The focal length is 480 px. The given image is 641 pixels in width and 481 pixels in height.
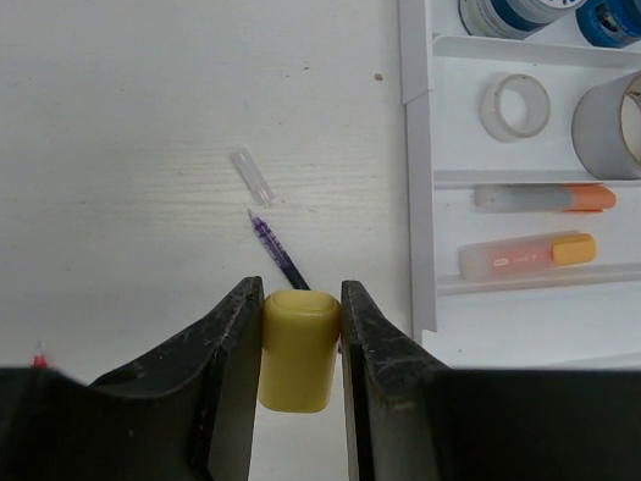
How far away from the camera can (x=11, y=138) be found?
298 millimetres

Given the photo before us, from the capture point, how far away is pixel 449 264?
0.371 m

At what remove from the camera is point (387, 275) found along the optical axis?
36.3 centimetres

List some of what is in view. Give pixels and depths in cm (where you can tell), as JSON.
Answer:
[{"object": "purple pen", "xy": [278, 254], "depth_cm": 33.6}, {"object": "short yellow cap", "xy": [299, 352], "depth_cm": 14.0}, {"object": "white divided tray", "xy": [418, 244], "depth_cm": 35.2}, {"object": "clear cap", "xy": [253, 175]}]

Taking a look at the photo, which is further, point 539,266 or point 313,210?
point 539,266

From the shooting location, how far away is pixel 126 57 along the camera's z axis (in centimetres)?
31.4

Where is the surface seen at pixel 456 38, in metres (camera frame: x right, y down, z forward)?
(0.095, -0.141, 0.331)

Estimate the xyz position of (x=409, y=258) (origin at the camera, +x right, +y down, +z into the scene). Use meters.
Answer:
(0.068, 0.013, 0.368)

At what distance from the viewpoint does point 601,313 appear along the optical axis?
1.341 feet

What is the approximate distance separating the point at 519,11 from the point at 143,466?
360mm

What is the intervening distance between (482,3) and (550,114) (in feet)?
0.360

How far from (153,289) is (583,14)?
404 millimetres

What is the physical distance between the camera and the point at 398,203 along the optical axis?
365 mm

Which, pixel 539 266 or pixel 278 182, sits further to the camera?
pixel 539 266

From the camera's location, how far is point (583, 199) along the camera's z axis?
37.7 centimetres

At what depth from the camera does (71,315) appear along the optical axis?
0.309 meters

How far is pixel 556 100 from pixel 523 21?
0.090 metres
